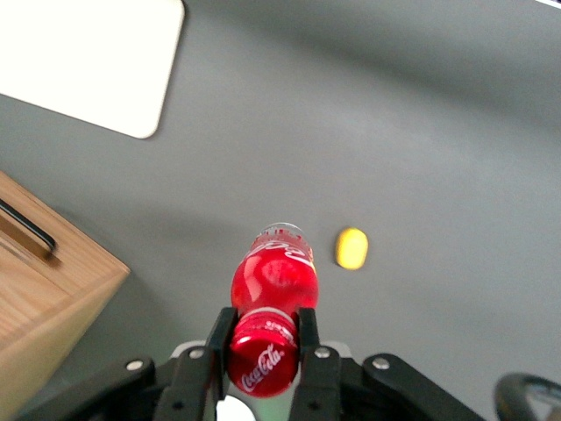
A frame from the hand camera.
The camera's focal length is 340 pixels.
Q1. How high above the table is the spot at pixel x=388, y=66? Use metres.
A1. Approx. 0.000 m

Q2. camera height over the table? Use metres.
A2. Approx. 0.650 m

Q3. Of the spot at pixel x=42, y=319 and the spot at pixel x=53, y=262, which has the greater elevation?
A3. The spot at pixel x=42, y=319

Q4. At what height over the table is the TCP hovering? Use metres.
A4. Approx. 0.508 m

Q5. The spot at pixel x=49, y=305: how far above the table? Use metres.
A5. Approx. 0.197 m

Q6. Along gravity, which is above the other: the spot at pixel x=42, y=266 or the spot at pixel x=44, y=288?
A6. The spot at pixel x=44, y=288

